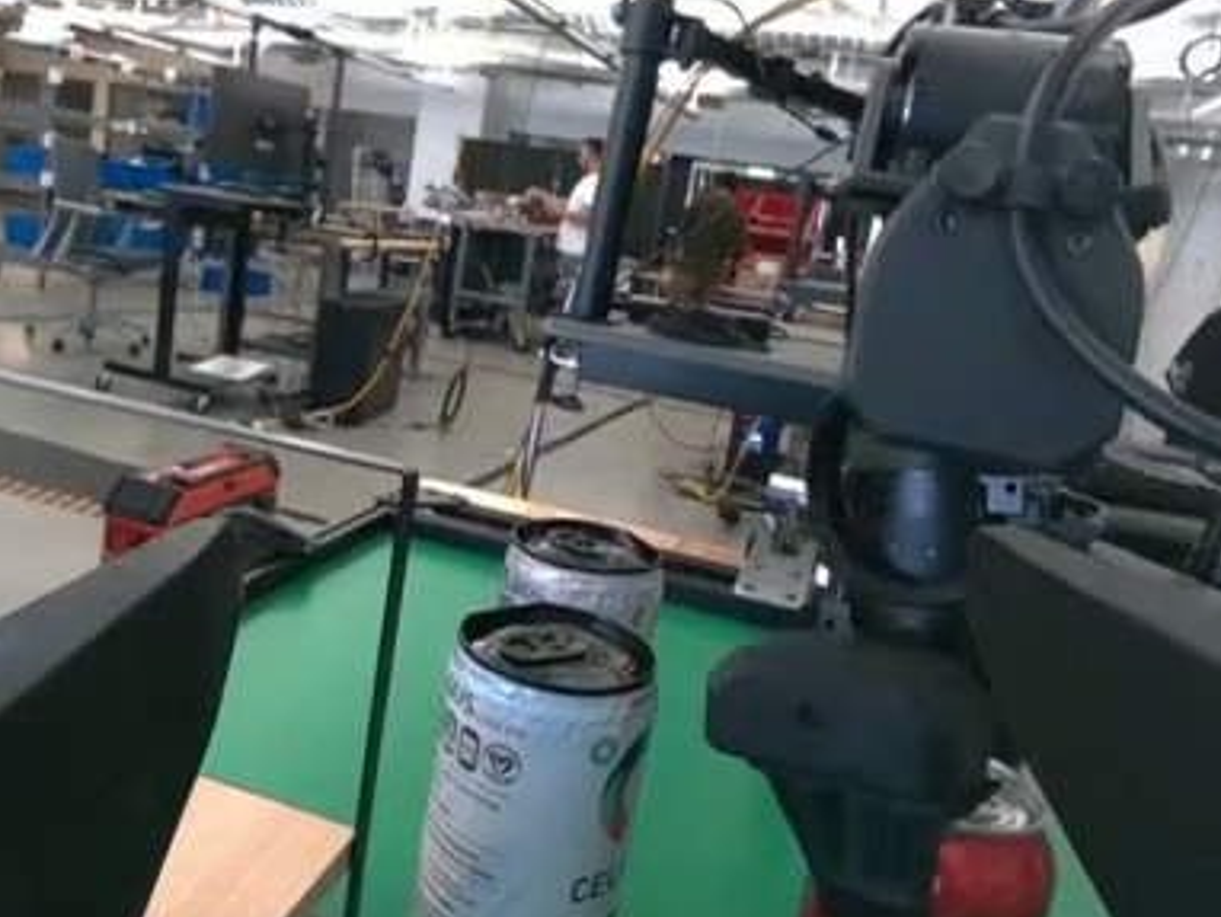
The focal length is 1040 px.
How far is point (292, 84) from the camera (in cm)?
485.7
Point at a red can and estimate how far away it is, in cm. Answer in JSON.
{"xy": [992, 893], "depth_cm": 28.2}
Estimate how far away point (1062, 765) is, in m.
0.092
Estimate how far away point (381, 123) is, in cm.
535.8
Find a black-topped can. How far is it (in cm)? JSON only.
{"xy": [551, 669], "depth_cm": 26.5}
